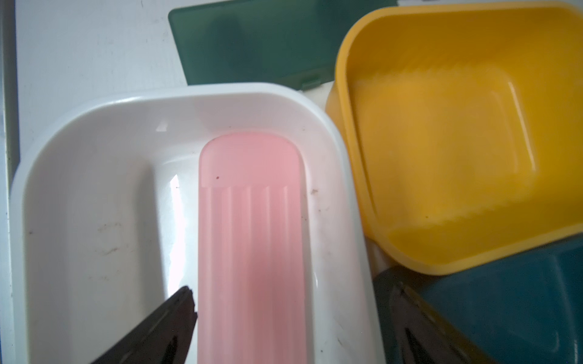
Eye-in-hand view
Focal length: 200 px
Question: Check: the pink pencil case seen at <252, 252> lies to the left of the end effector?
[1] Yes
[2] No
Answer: [1]

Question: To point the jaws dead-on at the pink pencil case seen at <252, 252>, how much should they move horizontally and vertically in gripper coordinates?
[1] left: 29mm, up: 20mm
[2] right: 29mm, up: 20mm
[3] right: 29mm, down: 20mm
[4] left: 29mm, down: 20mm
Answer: [4]

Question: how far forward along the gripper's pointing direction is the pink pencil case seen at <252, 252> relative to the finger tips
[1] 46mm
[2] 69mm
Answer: [1]

